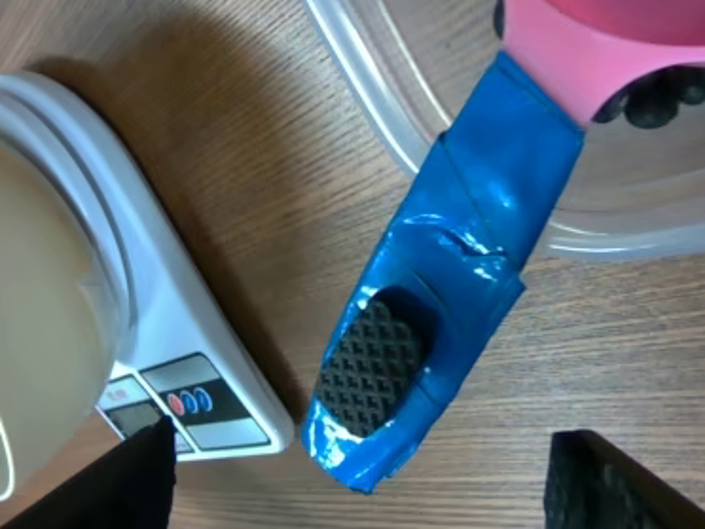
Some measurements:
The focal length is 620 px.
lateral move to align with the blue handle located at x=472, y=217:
1.6 centimeters right
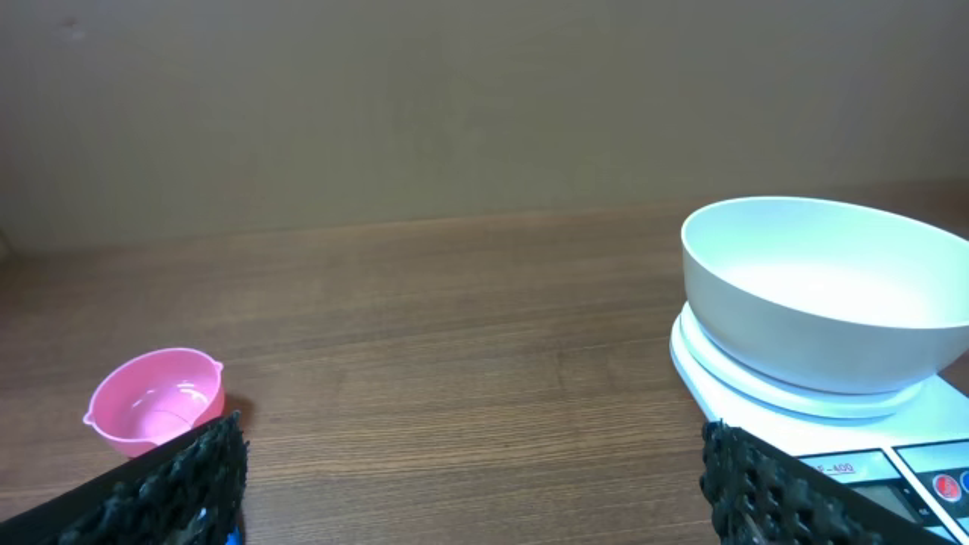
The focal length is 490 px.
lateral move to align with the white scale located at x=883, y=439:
22.1 centimeters right
